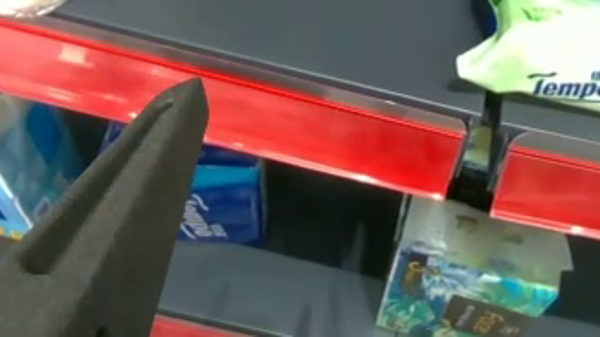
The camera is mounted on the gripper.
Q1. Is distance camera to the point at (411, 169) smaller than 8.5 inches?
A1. no

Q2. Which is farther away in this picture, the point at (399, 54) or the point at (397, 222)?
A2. the point at (397, 222)

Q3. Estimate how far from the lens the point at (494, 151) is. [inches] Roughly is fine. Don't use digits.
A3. eleven inches

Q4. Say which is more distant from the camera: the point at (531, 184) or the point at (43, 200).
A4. the point at (43, 200)

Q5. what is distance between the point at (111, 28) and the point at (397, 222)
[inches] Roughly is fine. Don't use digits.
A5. nineteen inches

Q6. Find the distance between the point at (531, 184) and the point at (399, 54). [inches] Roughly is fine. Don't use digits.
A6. four inches

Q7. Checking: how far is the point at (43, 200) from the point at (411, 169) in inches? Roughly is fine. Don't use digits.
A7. nineteen inches

